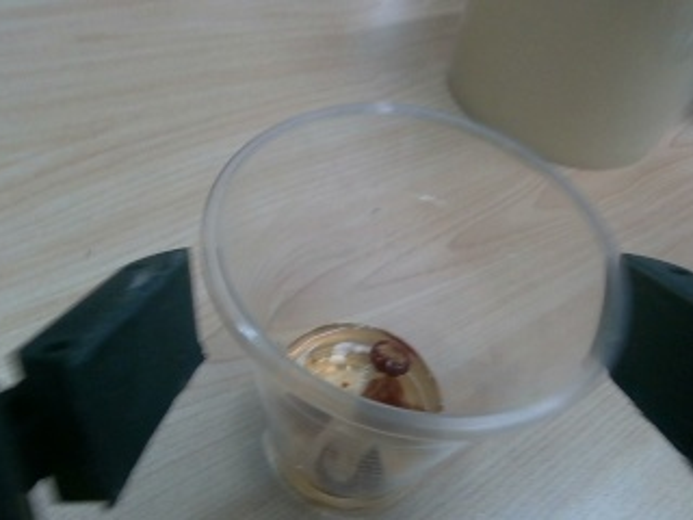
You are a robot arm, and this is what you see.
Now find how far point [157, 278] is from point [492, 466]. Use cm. roughly 12.2 cm
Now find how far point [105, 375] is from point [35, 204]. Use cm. roughly 16.4 cm
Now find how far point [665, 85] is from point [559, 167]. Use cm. roughly 6.0 cm
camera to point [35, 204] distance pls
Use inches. roughly 7.6 in
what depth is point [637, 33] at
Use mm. roughly 205 mm
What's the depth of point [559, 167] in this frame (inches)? roughly 10.1 in
